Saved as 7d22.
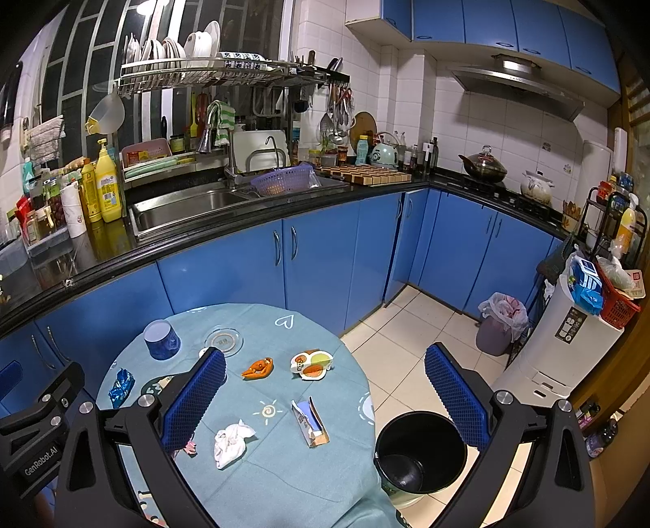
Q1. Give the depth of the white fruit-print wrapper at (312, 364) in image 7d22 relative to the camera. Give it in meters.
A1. 0.425

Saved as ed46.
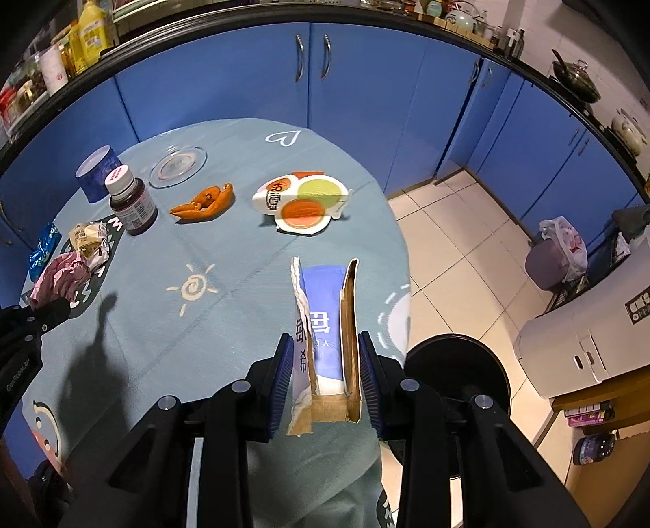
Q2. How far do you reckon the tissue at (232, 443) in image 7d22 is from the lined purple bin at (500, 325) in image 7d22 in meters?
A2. 1.344

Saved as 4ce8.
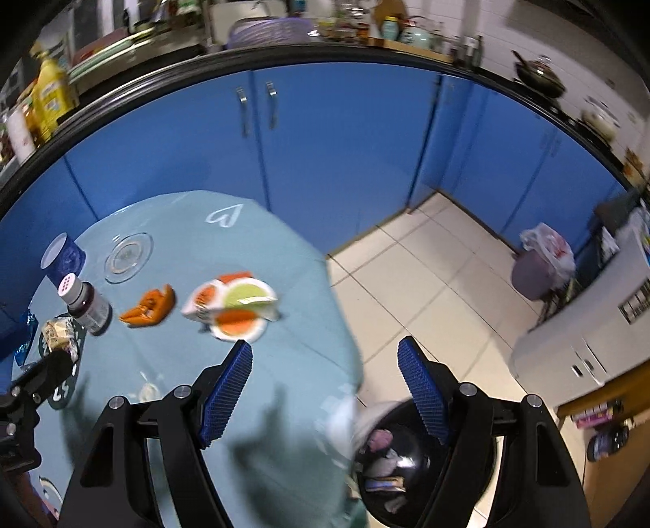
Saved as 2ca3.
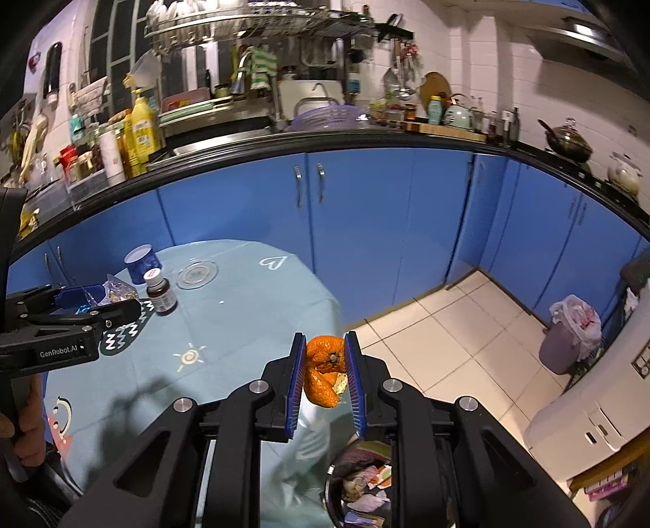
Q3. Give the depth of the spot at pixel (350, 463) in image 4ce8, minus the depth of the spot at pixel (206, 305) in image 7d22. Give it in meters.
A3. -0.481

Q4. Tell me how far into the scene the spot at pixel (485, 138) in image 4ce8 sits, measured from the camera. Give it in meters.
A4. 0.900

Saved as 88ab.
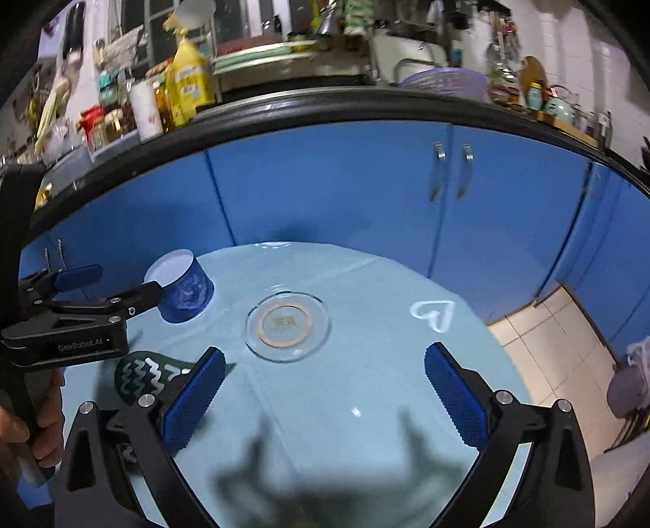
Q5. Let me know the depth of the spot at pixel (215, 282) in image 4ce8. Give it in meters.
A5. 0.194

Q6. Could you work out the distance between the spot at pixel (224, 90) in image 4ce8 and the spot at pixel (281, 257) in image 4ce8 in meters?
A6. 0.352

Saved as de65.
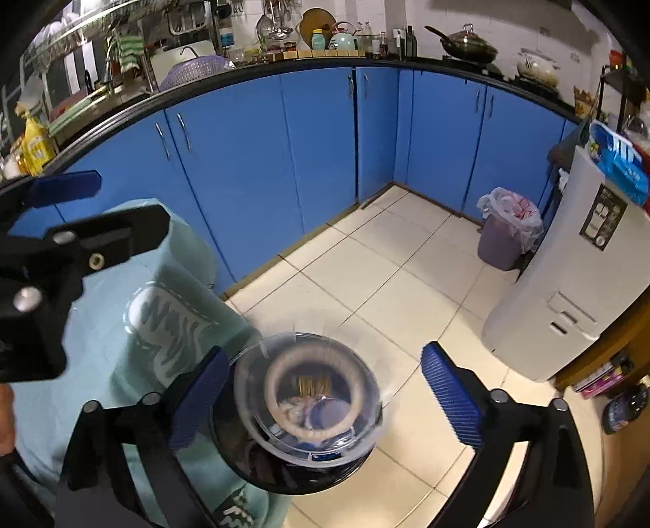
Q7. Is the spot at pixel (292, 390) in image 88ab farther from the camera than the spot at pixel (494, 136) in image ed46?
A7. No

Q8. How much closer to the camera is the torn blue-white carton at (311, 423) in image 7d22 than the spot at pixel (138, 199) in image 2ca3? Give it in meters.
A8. 0.097

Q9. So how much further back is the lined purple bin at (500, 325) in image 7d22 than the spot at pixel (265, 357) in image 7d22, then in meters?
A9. 0.620

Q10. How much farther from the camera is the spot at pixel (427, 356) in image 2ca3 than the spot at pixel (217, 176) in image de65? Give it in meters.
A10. 0.275

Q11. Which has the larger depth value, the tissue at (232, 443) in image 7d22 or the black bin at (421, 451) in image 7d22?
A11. black bin

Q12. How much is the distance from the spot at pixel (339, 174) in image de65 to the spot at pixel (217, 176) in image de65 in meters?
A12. 0.571

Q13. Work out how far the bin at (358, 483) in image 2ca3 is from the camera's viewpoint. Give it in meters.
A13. 0.388

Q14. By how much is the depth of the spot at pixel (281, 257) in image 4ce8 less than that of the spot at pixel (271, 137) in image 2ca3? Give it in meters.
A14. 0.315

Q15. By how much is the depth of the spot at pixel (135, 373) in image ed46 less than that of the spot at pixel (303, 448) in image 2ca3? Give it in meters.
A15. 0.074

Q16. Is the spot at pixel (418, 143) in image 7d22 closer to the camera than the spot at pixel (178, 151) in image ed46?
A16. No

